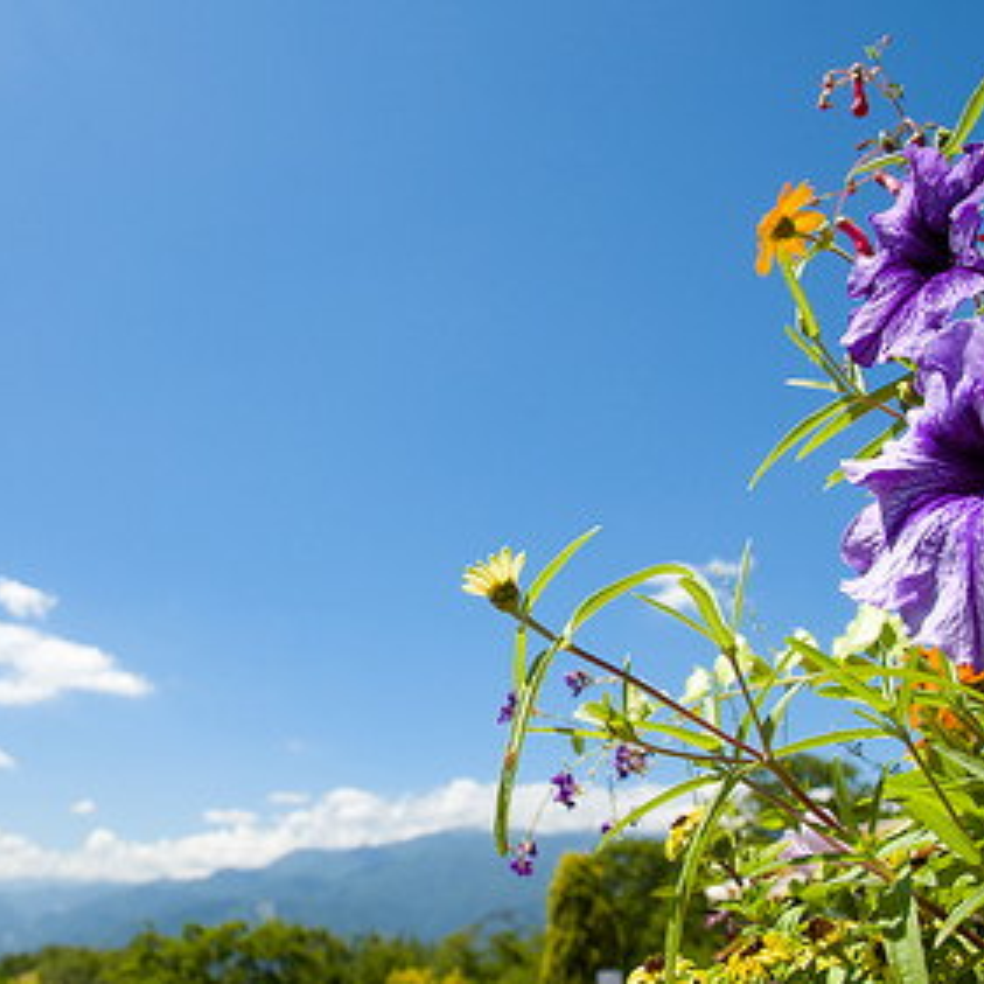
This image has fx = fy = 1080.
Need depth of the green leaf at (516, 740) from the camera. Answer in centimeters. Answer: 26.8
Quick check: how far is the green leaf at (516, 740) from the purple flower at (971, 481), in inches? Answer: 4.8
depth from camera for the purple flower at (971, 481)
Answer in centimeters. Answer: 25.1
